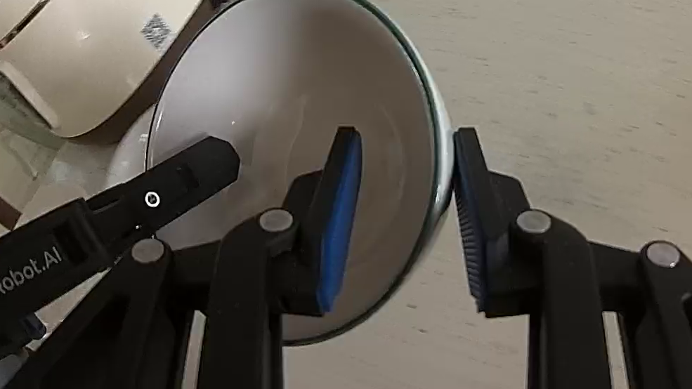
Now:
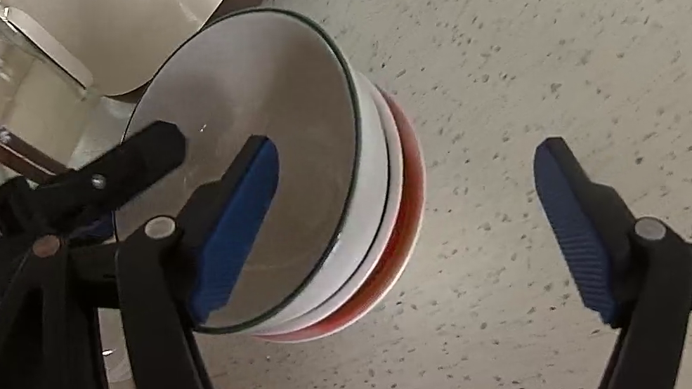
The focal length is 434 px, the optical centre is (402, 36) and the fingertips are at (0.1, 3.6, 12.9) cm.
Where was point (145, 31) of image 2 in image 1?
[96, 88]
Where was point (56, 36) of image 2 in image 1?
[35, 86]
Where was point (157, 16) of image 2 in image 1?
[105, 78]
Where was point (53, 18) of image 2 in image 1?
[33, 73]
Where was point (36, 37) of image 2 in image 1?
[19, 86]
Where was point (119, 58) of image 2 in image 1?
[78, 107]
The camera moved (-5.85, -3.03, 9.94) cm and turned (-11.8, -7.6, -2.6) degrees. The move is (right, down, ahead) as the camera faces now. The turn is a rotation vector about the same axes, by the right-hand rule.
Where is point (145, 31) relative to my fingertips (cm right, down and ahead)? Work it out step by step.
Match in image 1: (96, 88)
Lens distortion: too large to triangulate
Depth by eye ≈ 22.8 cm
Right of the camera ≈ -15.4 cm
Down from the camera ≈ -0.3 cm
Offset = (right, down, depth) - fingertips = (-15.4, -0.3, 22.8) - (0.1, 3.6, 12.9) = (-15.5, -3.9, 9.9) cm
Between the fingers? no
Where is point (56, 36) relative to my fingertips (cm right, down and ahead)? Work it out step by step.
Match in image 1: (35, 86)
Lens distortion: too large to triangulate
Depth by eye ≈ 19.9 cm
Right of the camera ≈ -20.8 cm
Down from the camera ≈ 0.0 cm
Offset = (right, down, depth) - fingertips = (-20.8, 0.0, 19.9) - (0.1, 3.6, 12.9) = (-20.9, -3.6, 7.0) cm
Between the fingers? no
